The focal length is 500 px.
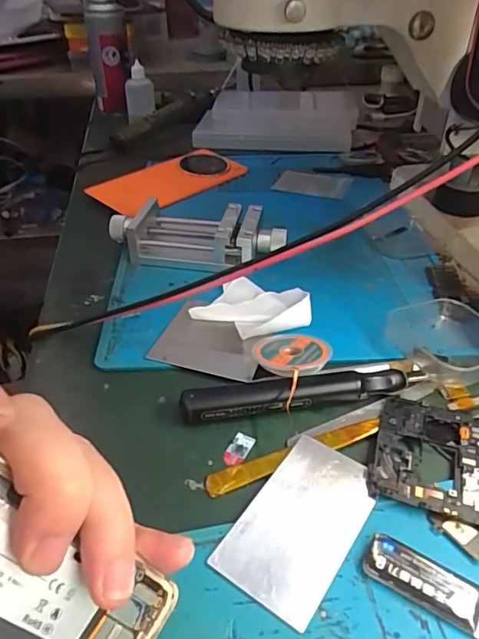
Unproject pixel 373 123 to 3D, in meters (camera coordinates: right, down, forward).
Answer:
(0.182, -0.267, 0.680)

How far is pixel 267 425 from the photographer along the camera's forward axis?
0.877 ft

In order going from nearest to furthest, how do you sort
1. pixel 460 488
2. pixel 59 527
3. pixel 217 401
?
1. pixel 59 527
2. pixel 460 488
3. pixel 217 401

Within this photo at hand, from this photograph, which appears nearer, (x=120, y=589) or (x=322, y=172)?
(x=120, y=589)

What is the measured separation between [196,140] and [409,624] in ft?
1.771

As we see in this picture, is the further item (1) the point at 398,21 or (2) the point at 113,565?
(1) the point at 398,21

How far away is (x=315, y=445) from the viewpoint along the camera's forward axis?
25.1cm

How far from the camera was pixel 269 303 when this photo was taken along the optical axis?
0.348 meters

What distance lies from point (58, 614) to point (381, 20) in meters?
0.351

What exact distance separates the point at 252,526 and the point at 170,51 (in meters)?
0.989

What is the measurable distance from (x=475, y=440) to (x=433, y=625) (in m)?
0.095

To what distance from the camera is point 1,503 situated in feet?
0.453

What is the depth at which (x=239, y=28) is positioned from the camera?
0.309 metres

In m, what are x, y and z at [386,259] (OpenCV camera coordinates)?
(0.116, -0.047, 0.394)

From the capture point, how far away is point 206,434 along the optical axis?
0.262m

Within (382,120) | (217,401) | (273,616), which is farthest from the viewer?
(382,120)

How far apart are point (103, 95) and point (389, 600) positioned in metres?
0.704

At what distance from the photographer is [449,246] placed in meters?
0.398

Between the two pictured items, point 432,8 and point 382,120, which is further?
point 382,120

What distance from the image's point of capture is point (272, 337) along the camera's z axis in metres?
0.311

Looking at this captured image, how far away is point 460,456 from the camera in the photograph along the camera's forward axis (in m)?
0.245

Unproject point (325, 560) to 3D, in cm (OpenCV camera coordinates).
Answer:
(3.6, 10.0, 20.7)

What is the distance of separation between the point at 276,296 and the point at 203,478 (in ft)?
0.496
